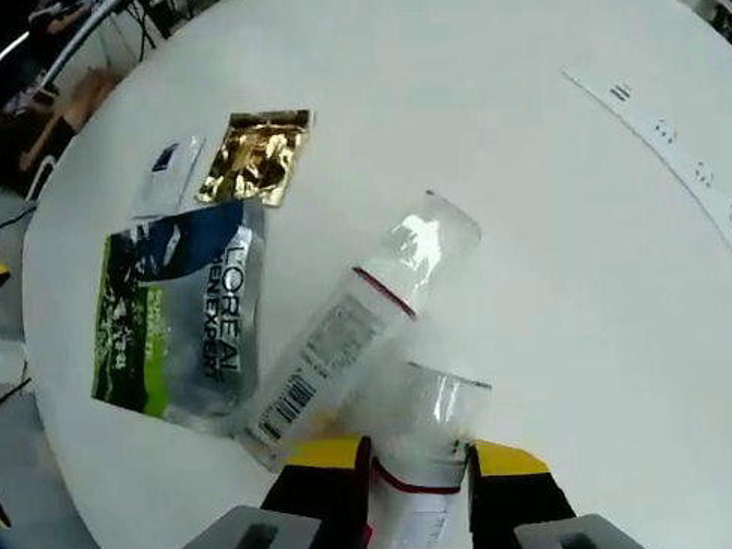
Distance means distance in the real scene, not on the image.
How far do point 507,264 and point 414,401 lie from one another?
0.07m

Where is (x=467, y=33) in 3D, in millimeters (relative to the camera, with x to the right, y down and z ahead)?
(63, -179, 175)

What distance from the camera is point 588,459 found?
0.321 ft

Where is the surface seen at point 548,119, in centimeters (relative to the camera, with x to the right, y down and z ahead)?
(9.9, -9.2, 14.5)

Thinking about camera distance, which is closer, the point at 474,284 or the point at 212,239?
the point at 474,284

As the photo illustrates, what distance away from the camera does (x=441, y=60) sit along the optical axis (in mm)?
169

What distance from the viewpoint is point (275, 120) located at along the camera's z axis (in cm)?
17.3

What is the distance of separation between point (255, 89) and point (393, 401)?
0.710 feet

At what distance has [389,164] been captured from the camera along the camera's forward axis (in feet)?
0.50

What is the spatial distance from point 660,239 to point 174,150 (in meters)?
0.32

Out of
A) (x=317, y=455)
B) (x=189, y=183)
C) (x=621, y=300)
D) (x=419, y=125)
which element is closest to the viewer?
(x=317, y=455)

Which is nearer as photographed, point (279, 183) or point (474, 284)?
point (474, 284)

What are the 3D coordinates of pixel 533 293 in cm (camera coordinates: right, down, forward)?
(7.1, 0.8, 12.3)

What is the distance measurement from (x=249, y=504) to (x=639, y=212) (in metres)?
0.26

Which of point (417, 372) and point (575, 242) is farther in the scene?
point (575, 242)

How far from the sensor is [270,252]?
5.91 inches

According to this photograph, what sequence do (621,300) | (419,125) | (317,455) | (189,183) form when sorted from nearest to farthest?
(317,455) < (621,300) < (419,125) < (189,183)

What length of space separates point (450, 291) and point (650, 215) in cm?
12.5

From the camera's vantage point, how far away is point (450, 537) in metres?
0.10

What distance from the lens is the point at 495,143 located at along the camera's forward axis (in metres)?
0.14

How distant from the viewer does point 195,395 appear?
136 millimetres

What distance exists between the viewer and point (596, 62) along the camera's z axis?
0.503 ft

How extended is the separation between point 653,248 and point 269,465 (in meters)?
0.21
